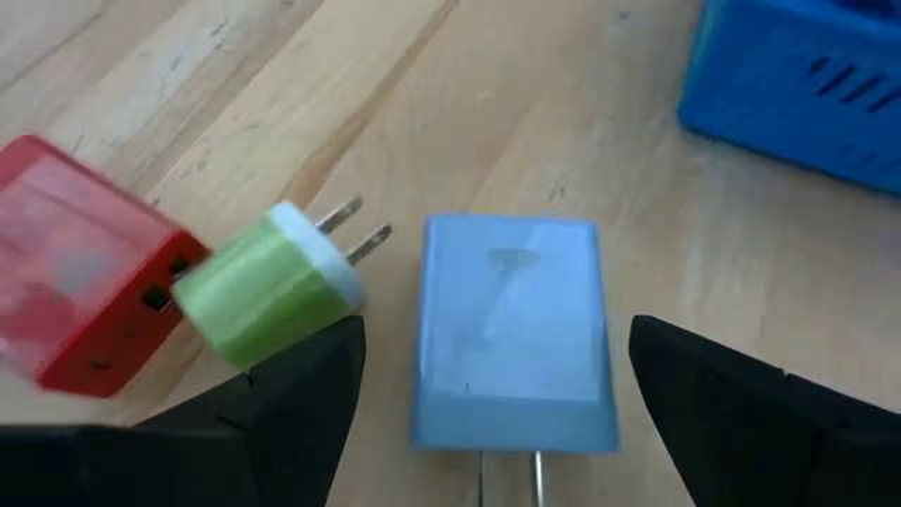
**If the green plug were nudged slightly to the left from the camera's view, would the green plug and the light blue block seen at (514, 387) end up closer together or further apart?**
Further apart

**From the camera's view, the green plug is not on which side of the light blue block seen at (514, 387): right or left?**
Right

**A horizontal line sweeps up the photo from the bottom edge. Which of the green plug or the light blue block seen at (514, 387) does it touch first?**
The light blue block

